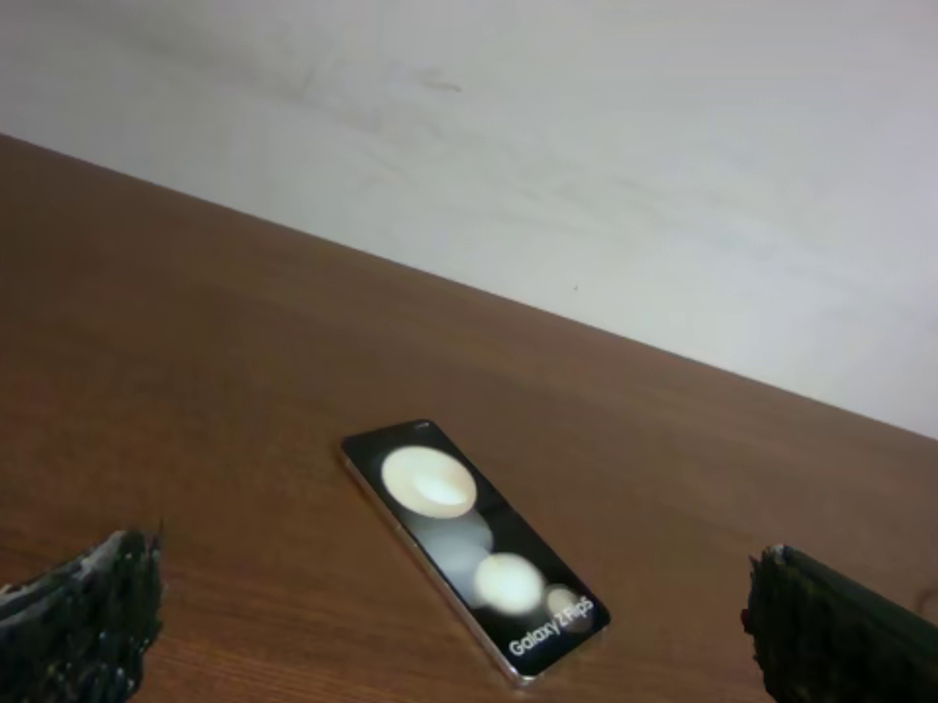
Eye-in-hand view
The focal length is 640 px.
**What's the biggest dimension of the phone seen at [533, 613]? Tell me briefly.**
Roughly 16.1 cm at its longest.

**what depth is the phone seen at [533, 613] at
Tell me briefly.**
Maybe 30.8 cm.

